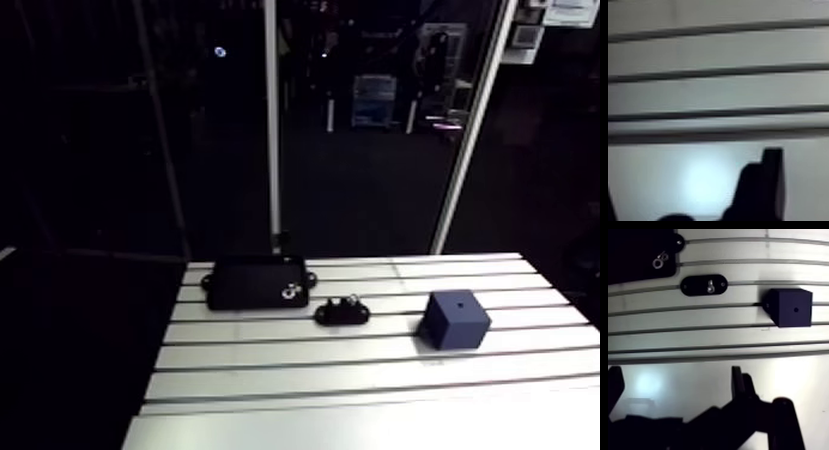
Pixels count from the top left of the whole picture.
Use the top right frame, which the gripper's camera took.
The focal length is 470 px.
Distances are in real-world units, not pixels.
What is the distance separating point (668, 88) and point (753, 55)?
0.11 m

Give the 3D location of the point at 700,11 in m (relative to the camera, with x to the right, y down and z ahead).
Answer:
(-0.021, -0.109, 0.518)

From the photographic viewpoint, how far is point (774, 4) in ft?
1.64

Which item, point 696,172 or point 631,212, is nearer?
point 696,172

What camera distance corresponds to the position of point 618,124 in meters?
0.59

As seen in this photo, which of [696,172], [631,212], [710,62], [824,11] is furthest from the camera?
[631,212]

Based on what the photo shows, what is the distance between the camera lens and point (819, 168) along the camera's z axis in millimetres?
549

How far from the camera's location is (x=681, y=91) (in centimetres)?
55.9

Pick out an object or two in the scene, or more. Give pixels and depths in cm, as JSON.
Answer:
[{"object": "slotted aluminium table", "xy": [789, 82], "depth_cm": 52.9}]

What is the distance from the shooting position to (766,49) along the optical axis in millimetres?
520

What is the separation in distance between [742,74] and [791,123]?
0.268 ft

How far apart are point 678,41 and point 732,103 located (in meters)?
0.10

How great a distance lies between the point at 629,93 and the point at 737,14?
0.17 metres

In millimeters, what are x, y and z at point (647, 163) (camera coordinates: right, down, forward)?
(-90, 66, 587)

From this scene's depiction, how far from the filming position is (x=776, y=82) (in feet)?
1.74

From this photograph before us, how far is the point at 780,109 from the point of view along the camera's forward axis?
54.6 centimetres

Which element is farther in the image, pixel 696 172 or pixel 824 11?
pixel 696 172

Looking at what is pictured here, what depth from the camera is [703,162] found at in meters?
0.57
